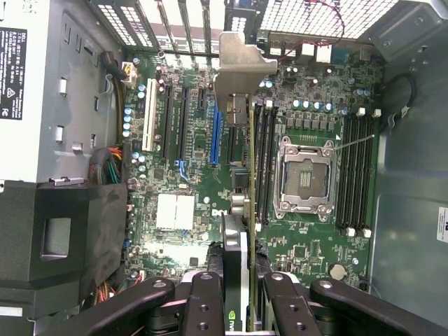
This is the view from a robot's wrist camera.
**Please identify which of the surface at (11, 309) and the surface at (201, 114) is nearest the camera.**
That's the surface at (11, 309).

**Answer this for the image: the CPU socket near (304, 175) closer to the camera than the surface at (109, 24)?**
No

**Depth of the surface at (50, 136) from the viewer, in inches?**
Maybe 8.3 inches.

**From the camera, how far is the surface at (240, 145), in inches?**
Close to 13.5 inches.

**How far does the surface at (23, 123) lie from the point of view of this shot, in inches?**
It's about 7.7 inches away.

